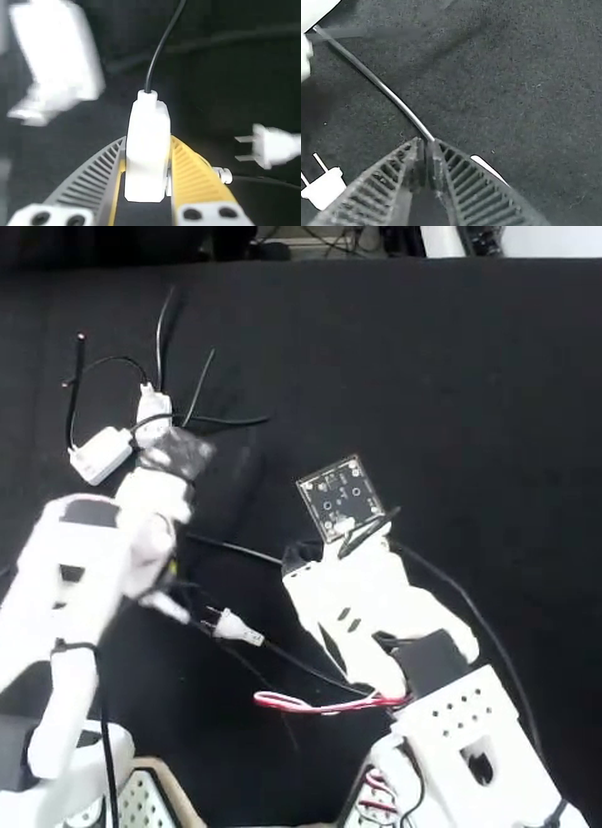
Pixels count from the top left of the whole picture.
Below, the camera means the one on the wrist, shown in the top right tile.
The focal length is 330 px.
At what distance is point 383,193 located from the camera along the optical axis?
0.101 meters

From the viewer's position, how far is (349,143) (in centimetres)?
20.8

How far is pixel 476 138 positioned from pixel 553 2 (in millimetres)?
118

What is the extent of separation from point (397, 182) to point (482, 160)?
4.08 inches

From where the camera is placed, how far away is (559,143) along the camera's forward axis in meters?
0.208

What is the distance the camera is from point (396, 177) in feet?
0.363

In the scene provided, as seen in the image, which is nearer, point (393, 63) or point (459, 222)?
point (459, 222)

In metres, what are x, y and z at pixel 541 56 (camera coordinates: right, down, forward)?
(0.062, -0.039, 0.227)

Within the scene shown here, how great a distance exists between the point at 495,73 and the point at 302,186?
0.139 meters

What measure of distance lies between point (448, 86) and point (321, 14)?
102 millimetres

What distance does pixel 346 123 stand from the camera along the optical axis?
0.695 feet

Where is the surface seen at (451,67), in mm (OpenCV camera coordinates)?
(0, -31, 224)

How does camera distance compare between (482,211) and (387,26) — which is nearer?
(482,211)

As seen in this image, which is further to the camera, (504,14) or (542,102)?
(504,14)

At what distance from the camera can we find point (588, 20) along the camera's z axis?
0.236 meters

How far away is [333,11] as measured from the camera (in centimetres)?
23.8

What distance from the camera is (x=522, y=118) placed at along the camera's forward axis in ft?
0.700
